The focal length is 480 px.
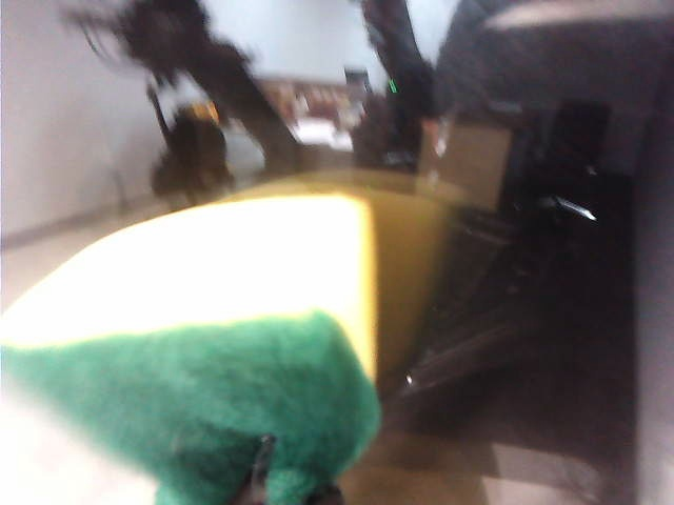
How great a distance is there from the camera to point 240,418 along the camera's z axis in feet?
0.23

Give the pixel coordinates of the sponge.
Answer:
(200, 359)

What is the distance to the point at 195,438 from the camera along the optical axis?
7.4 cm

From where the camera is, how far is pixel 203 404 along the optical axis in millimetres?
74
